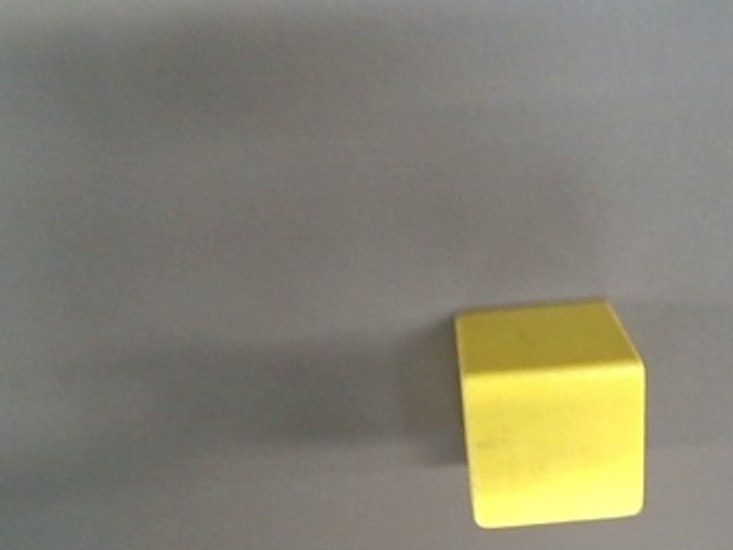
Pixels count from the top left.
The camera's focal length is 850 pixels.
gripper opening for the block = 4.7 centimeters
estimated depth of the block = 21.5 centimeters
